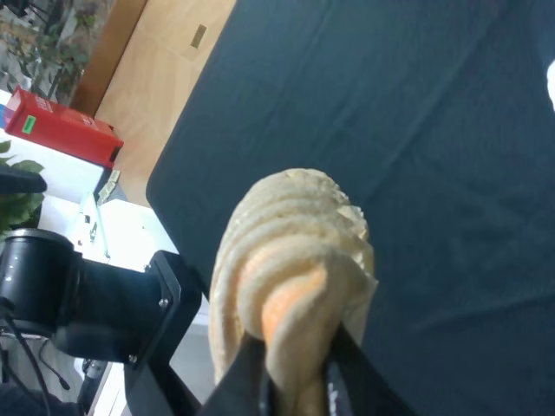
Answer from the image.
- Which is closer to the camera if you compare the point at (408, 193) and the point at (58, 151)?
- the point at (408, 193)
- What's the distance to the point at (413, 171) from the camera position, in inches?
- 15 inches
- Camera distance of the point at (79, 133), in inches?
- 146 inches
- the point at (386, 276) further than 40 inches from cam
Return a boolean.
- false
- Can you tell how far the point at (81, 63) is from the camera, in inches?
- 192 inches
- The point at (199, 133): more than 20 inches from the lens or not? Return a boolean.
- true
